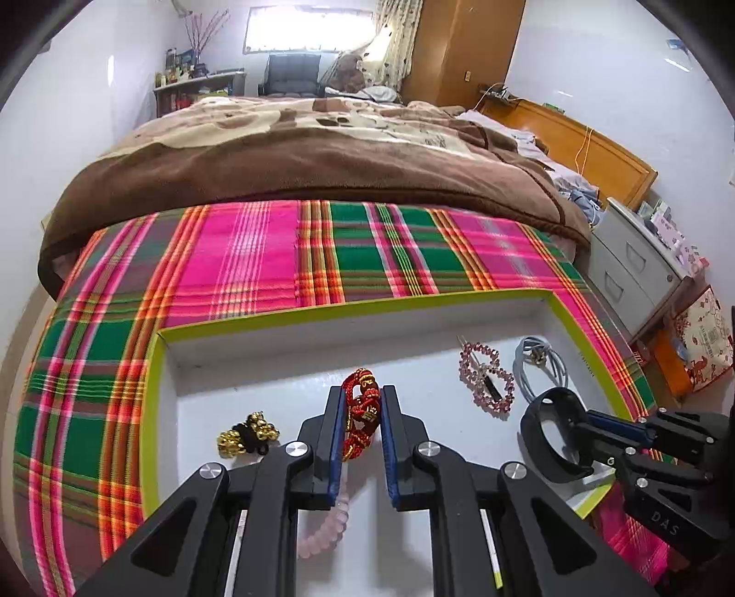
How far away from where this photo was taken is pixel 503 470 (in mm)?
62

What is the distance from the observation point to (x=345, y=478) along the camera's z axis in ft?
0.394

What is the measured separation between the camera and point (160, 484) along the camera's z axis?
8.3 cm

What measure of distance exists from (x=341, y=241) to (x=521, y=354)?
174mm

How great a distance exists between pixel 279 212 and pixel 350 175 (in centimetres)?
35.3

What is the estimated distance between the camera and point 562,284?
0.271 metres

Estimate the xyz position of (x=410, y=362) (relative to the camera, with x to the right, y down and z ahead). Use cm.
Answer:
(2.8, 2.5, 17.0)

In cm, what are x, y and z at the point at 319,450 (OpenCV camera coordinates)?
(-1.3, 3.7, 7.5)

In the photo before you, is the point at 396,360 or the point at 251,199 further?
the point at 251,199

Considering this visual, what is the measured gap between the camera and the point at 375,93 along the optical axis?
185.2 cm

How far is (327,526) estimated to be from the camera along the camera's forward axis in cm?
9.9

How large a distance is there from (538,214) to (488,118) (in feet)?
4.206

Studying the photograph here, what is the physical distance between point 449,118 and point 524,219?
801 mm

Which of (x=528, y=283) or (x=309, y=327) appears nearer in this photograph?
(x=309, y=327)

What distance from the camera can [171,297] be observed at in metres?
0.173

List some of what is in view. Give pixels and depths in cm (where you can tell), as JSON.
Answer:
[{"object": "pale pink beaded bracelet", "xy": [326, 528]}, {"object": "brown blanket", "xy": [299, 160], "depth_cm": 52.2}, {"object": "black tie", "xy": [248, 439]}]

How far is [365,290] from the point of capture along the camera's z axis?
207 millimetres

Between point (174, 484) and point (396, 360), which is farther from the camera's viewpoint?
point (396, 360)
